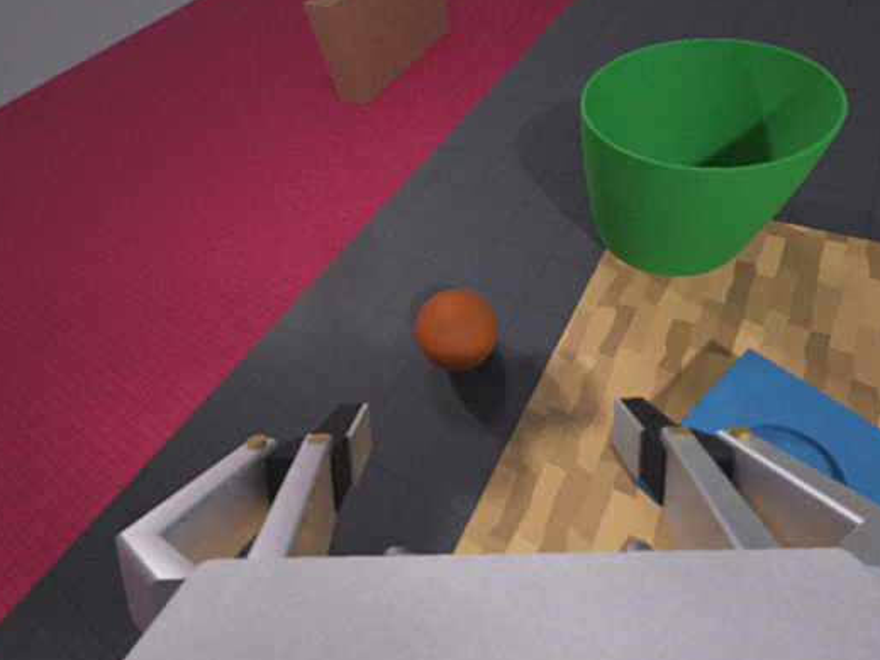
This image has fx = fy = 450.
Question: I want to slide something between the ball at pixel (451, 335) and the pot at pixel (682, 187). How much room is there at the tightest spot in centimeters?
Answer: 8 cm

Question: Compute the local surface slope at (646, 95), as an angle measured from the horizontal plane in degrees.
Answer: 82 degrees

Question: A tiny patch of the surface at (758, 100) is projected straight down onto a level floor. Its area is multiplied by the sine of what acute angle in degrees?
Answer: 8 degrees

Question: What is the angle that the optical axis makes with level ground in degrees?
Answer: 54 degrees

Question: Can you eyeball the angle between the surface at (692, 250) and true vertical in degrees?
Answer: 12 degrees

